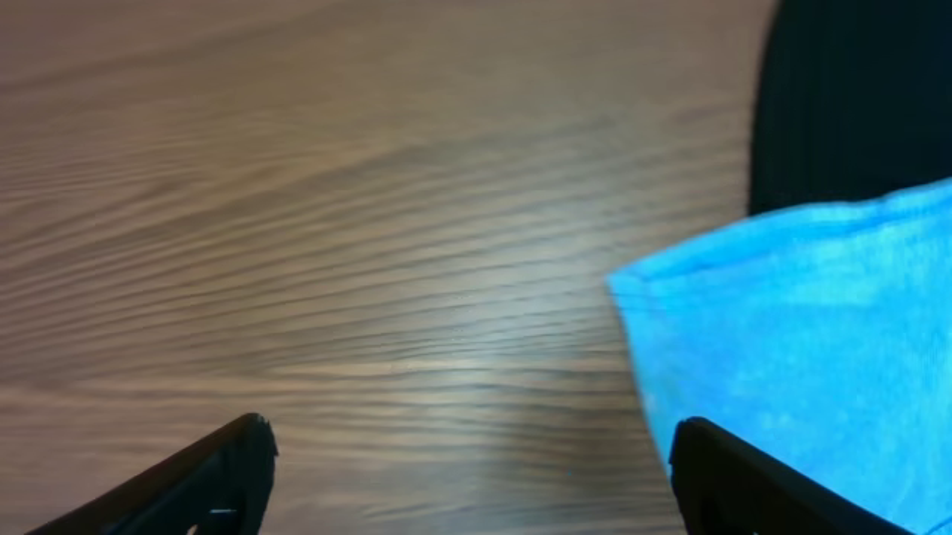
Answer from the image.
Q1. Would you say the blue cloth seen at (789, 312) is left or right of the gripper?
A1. Right, no doubt.

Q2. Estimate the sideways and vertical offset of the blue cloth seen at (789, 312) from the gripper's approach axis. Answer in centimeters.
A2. It's 14.5 cm to the right and 4.0 cm down in the gripper's frame.

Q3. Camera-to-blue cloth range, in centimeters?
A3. Looks like 22.0 cm.

